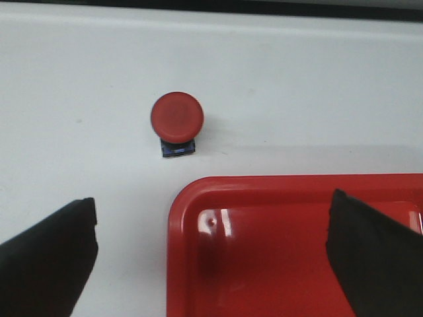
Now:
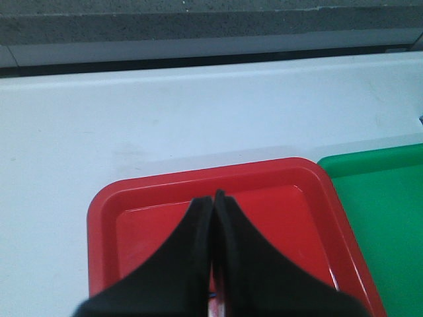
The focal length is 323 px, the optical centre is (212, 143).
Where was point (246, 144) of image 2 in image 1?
[360, 137]
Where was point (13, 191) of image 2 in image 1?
[81, 162]
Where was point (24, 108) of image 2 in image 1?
[91, 51]
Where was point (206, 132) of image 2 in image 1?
[311, 114]
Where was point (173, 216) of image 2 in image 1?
[263, 221]
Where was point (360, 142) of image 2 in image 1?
out of view
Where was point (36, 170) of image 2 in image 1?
[106, 138]
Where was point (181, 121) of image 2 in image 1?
[281, 94]
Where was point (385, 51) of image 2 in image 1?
out of view
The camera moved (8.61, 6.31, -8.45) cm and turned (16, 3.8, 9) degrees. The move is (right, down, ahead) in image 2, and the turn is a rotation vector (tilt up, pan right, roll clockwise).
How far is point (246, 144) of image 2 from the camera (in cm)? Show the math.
In image 1: (360, 137)
Lens distortion: small
With the camera's turn undone = (360, 137) rotated by (-16, -3.8, -9) degrees = (342, 206)
Shift in x = 342 - 246 = 96 px
Pixels from centre = 342 - 212 = 130 px
Depth = (focal length × move right - pixels from centre × move ahead) / shift = (323 × 8.61 - 130 × (-8.45)) / 96 = (2781.03 - (-1098.5)) / 96 = 3879.53 / 96 = 40.4 cm
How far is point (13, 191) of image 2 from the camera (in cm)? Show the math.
In image 1: (81, 162)
Lens distortion: small
With the camera's turn undone = (81, 162) rotated by (-16, -3.8, -9) degrees = (58, 283)
Shift in y = 283 - 191 = 92 px
Pixels from centre = 283 - 143 = 140 px
Depth = (focal length × move down - pixels from centre × move ahead) / shift = (323 × 6.31 - 140 × (-8.45)) / 92 = (2038.13 - (-1183)) / 92 = 3221.13 / 92 = 35.0 cm
